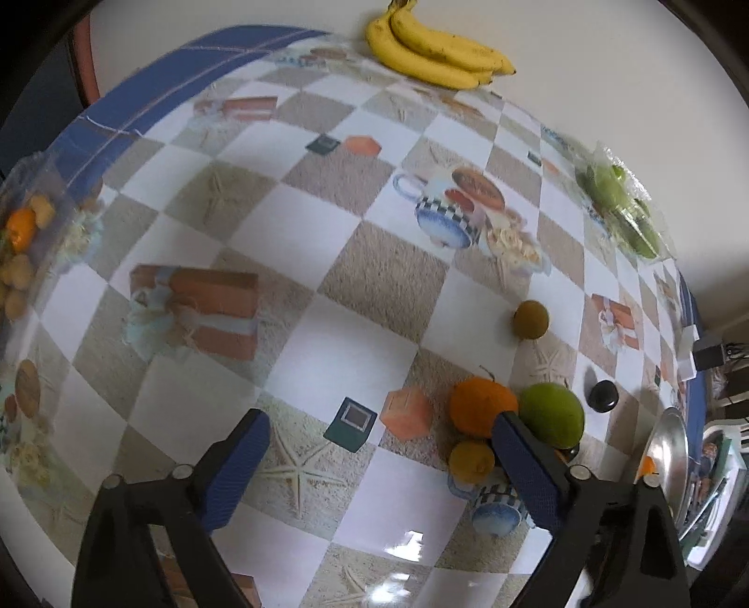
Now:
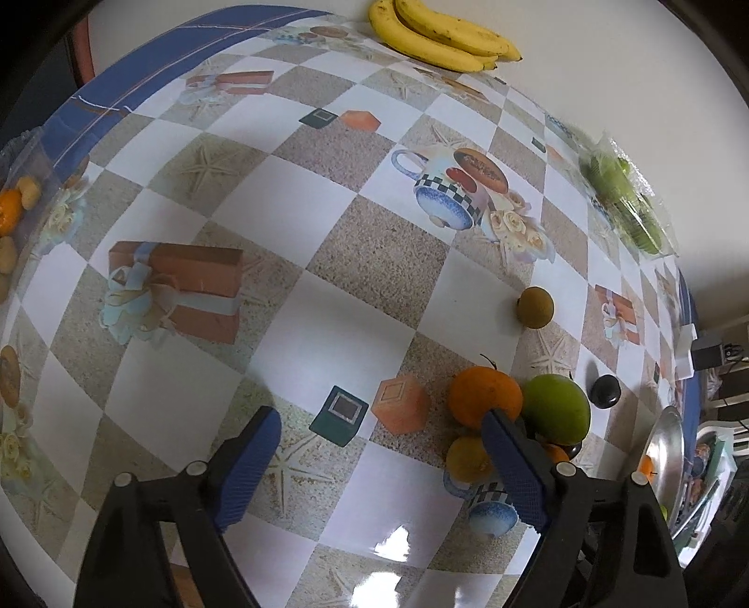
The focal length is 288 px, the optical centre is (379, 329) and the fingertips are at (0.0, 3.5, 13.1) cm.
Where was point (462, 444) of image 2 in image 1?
[462, 449]
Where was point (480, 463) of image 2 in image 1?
[478, 466]
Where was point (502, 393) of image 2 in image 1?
[497, 403]
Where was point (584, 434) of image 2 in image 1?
[578, 438]
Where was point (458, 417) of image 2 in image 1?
[458, 425]
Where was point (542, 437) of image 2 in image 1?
[544, 442]
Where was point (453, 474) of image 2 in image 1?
[456, 477]
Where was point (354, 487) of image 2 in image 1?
[365, 489]
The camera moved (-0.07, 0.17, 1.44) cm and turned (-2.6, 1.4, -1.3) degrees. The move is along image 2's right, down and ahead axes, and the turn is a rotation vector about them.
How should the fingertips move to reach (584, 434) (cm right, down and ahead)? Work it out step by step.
In image 1: (578, 438)
Lens distortion: too large to triangulate
Depth ≈ 11.6 cm
Right of the camera ≈ 10.8 cm
Down from the camera ≈ 5.5 cm
From the fingertips = (right, down, depth) − fingertips = (10.8, 5.5, 11.6) − (0.0, 3.5, 13.1) = (10.8, 2.0, -1.5) cm
Between the fingers? no
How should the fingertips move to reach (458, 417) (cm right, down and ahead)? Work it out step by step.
In image 1: (458, 425)
Lens distortion: too large to triangulate
Depth ≈ 13.1 cm
Right of the camera ≈ 3.8 cm
Down from the camera ≈ 4.2 cm
From the fingertips = (right, down, depth) − fingertips = (3.8, 4.2, 13.1) − (0.0, 3.5, 13.1) = (3.8, 0.7, 0.0) cm
Between the fingers? maybe
